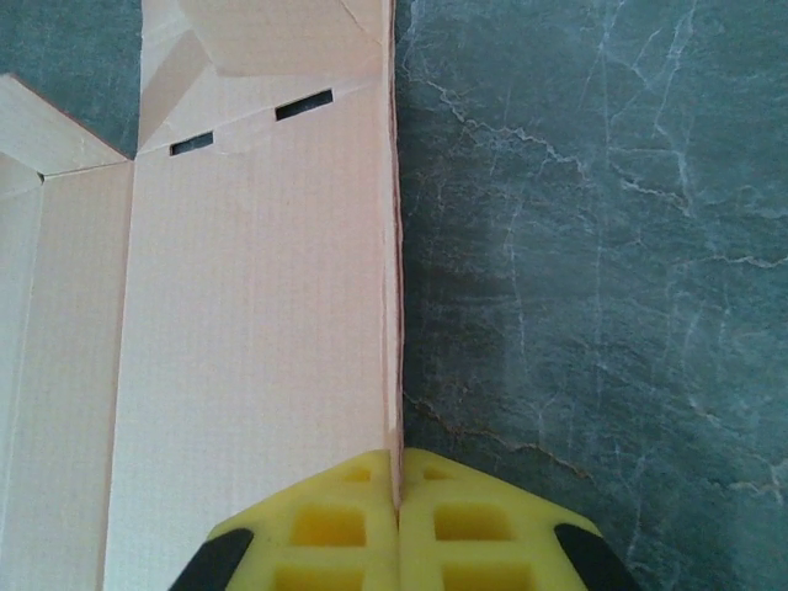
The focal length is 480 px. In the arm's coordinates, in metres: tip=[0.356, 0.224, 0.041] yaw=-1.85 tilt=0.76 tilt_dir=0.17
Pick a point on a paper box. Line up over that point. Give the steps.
Paper box: at (201, 289)
Spot straight below the gripper: (432, 460)
Offset right in the image ≈ -0.068 m
Offset up in the image ≈ 0.044 m
Image right, in the arm's axes = (cos(yaw), sin(yaw)) = (cos(-1.85), sin(-1.85)) = (-0.276, -0.961)
Image up, in the arm's axes = (-sin(yaw), cos(yaw)) = (0.961, -0.276)
Move = offset right × image right + offset up × image up = -0.068 × (-0.276, -0.961) + 0.044 × (0.961, -0.276) = (0.061, 0.053) m
New position = tip + move = (0.356, 0.224) + (0.061, 0.053) = (0.417, 0.277) m
Length of the move = √(0.061² + 0.053²) = 0.081 m
Lined up already (within 0.02 m)? 0.081 ≥ 0.02, so no
